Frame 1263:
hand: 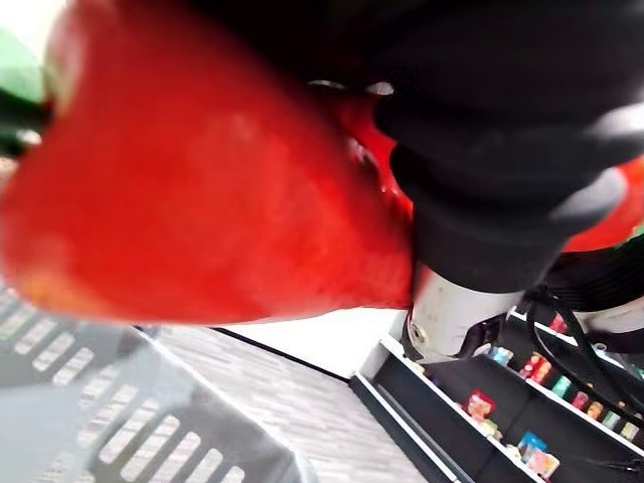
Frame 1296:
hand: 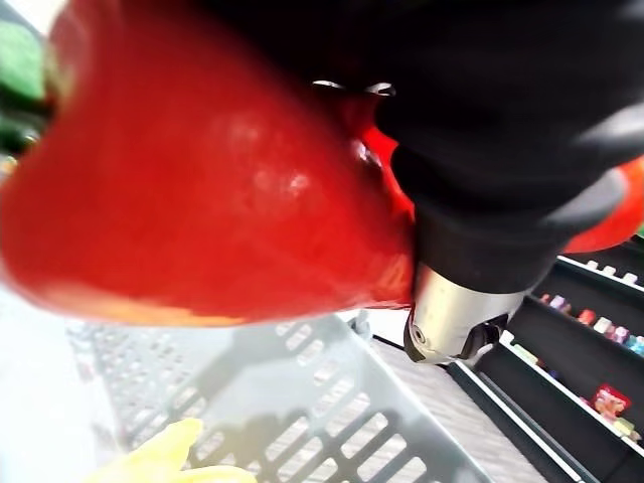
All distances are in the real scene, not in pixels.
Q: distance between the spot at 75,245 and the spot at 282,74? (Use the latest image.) 4.8 centimeters
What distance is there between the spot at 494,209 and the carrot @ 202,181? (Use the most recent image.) 6.0 centimeters
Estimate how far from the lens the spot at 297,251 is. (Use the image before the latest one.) 8.3 centimeters
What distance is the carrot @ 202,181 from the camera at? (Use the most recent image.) 5.4 centimeters
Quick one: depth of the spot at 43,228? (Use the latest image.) 4.9 centimeters
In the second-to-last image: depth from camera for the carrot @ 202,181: 6.3 centimeters
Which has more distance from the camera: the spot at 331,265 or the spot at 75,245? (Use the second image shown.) the spot at 331,265
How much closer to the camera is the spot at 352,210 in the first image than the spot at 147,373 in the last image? 13.9 centimeters
